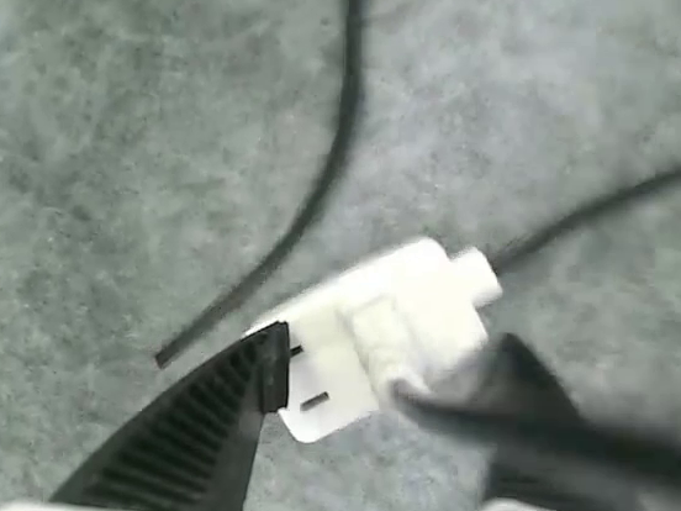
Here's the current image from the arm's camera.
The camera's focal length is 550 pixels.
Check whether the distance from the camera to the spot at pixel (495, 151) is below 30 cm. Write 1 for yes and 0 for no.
1
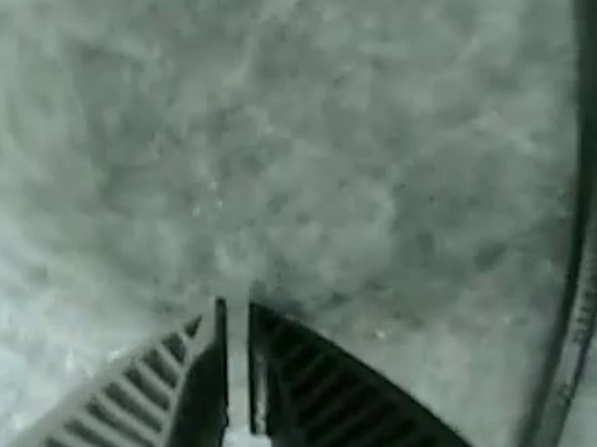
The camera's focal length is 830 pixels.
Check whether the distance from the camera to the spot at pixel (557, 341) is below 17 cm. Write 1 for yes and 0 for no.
1
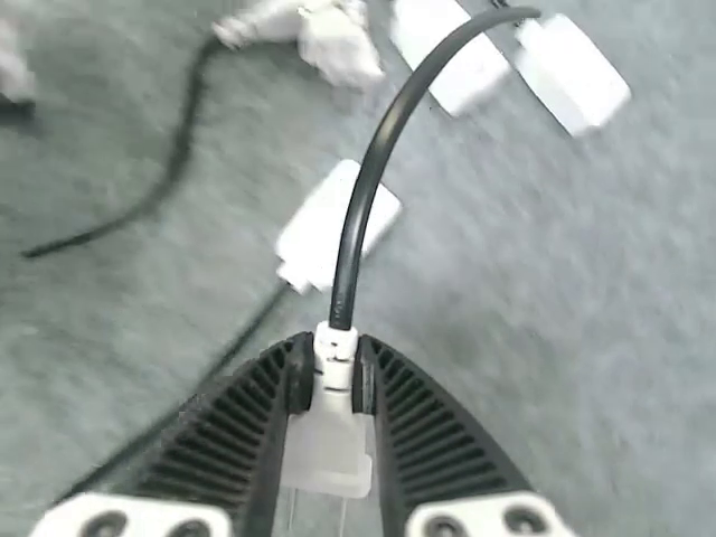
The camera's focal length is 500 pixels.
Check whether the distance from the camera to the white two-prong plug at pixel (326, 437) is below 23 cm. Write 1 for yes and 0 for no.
1
